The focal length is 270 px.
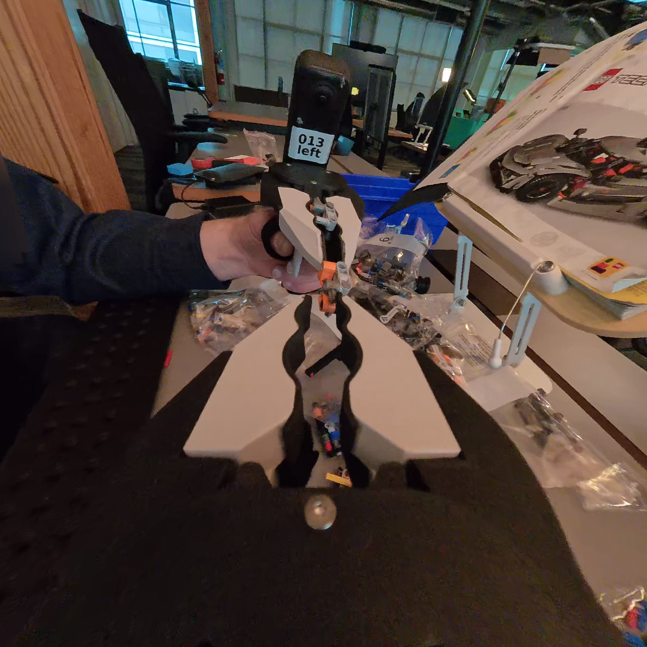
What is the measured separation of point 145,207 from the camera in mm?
2481

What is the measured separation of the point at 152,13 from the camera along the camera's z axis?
177.65 inches

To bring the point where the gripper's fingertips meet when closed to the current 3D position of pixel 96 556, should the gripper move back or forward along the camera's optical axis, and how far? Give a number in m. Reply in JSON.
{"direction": "back", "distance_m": 0.106}

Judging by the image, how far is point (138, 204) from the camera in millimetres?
2504

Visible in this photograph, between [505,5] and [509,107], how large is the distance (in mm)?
7518

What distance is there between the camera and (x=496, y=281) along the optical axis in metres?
0.583

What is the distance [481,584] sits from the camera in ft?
0.136

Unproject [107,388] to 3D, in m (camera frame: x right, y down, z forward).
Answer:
(-0.213, 0.064, 0.267)

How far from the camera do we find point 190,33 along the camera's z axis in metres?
4.688

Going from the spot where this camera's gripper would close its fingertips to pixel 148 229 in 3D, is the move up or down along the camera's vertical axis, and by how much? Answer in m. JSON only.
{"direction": "up", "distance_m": 0.098}

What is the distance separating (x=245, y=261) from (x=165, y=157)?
4.526 feet

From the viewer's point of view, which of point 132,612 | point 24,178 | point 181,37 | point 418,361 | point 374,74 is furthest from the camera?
point 181,37

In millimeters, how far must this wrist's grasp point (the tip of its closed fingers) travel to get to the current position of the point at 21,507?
261

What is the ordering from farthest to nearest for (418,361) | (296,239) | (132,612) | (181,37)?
1. (181,37)
2. (296,239)
3. (418,361)
4. (132,612)

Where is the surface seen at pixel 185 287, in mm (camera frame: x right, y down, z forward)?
(-183, -47, 358)

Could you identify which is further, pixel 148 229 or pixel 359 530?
pixel 148 229

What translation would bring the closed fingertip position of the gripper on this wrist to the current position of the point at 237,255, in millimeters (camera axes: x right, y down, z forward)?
(-102, -65, 166)

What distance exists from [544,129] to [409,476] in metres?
0.430

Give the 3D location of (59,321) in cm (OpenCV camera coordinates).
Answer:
(-45.1, -0.3, 46.3)

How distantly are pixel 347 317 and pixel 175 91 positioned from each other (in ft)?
21.150

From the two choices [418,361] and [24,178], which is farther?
[24,178]

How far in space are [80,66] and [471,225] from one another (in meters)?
0.814

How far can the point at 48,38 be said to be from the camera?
18.56 inches

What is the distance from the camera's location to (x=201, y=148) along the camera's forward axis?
1105 millimetres

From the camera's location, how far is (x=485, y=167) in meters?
0.345

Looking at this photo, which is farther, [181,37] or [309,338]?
[181,37]

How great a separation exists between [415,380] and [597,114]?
38.6 cm
